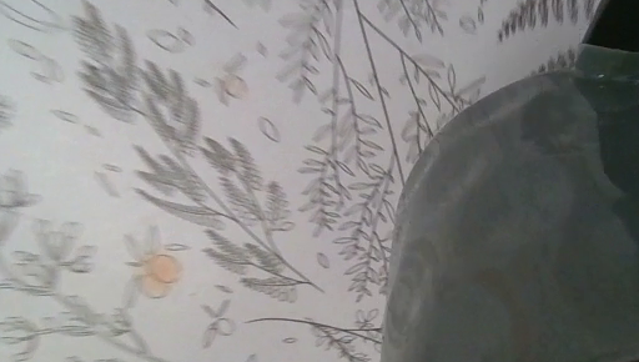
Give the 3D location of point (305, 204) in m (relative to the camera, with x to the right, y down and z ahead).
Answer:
(-0.004, 0.008, 0.179)

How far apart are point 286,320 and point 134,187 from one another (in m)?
0.07

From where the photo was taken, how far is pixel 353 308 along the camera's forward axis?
187 millimetres

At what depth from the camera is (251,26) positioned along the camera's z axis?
167 millimetres

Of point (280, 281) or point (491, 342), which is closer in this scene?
point (491, 342)

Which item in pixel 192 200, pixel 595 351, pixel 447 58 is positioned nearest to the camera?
pixel 595 351

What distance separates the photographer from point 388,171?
174 millimetres

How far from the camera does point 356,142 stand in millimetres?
172

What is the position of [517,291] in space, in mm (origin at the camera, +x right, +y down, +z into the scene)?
(27, 15, 70)

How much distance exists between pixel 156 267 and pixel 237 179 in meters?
0.04

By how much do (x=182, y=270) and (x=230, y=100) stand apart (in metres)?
0.06

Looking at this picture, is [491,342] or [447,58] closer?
[491,342]

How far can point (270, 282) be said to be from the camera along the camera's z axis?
18.8 centimetres

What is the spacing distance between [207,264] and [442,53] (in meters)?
0.10

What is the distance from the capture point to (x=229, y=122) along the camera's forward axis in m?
0.17

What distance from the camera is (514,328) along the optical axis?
2.59 inches

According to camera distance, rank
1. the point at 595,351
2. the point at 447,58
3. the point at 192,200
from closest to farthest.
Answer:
the point at 595,351 < the point at 447,58 < the point at 192,200

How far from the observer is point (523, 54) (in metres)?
0.16

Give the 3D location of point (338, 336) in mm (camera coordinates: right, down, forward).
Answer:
(7, 56, 191)

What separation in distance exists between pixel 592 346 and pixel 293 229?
0.13m

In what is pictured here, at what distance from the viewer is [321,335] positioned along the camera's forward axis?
0.628ft

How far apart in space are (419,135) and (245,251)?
0.232 ft

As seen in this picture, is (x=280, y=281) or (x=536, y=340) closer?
(x=536, y=340)
